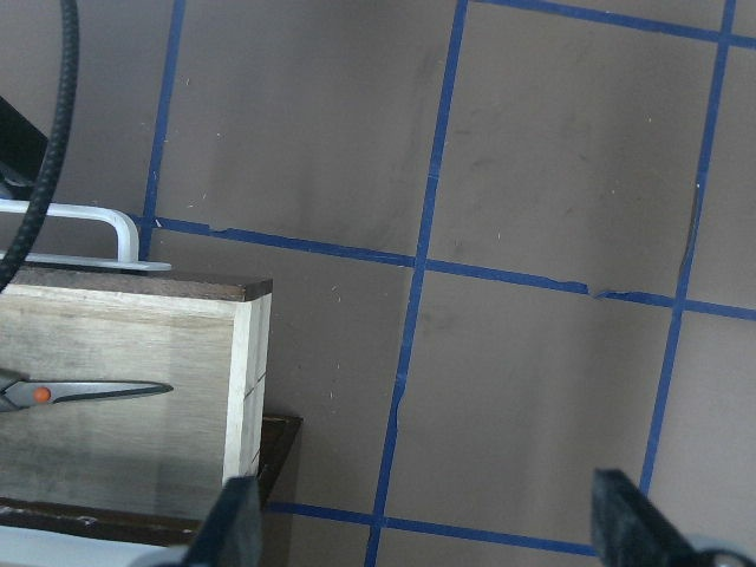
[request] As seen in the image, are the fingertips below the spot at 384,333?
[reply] yes
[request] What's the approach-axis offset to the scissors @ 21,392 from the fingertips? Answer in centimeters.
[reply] 20.2
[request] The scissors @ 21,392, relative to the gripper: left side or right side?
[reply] left
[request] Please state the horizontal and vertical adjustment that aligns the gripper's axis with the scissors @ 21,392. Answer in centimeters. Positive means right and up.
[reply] -25.5, -3.6
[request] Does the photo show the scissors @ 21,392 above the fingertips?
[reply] yes
